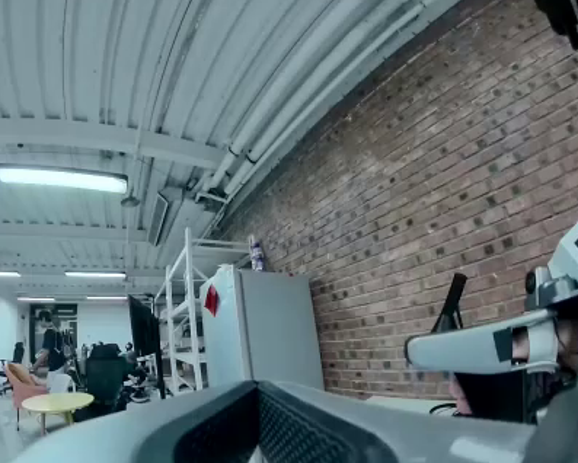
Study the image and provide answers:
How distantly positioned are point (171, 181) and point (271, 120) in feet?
4.292

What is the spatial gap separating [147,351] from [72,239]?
6.561ft

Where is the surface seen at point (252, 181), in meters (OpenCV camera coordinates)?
(-0.350, -0.504, 2.172)

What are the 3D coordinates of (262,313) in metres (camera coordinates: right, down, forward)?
(-0.125, 0.409, 1.035)

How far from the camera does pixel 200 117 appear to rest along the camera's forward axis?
1692 mm

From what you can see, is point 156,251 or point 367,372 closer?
point 367,372

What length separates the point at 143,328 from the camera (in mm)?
1984

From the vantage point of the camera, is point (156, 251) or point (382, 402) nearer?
point (382, 402)

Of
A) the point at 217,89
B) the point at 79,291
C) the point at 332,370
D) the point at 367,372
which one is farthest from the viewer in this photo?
the point at 79,291

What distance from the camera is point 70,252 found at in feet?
8.505

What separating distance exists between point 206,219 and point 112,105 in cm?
152.0

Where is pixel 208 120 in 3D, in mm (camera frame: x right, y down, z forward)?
(-647, -971, 1746)

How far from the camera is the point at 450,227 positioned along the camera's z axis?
86.0 centimetres

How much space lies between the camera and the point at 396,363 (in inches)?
35.35

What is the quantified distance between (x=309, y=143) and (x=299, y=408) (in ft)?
5.621

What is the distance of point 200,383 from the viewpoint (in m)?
1.112

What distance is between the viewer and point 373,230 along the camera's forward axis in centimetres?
114.4

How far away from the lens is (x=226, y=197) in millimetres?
2147

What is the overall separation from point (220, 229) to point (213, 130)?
1.219 metres

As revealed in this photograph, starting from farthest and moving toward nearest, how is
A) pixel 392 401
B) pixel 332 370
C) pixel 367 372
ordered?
pixel 332 370, pixel 367 372, pixel 392 401

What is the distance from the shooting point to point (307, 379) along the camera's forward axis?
1041 mm

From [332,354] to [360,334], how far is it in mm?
239

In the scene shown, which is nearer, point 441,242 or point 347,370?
point 441,242
